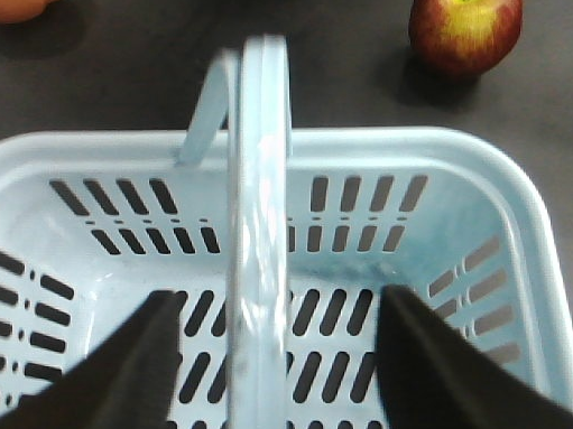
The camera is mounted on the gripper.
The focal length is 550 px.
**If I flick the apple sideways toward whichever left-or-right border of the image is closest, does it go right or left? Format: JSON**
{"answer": "right"}

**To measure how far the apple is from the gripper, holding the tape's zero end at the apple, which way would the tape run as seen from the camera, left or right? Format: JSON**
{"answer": "left"}

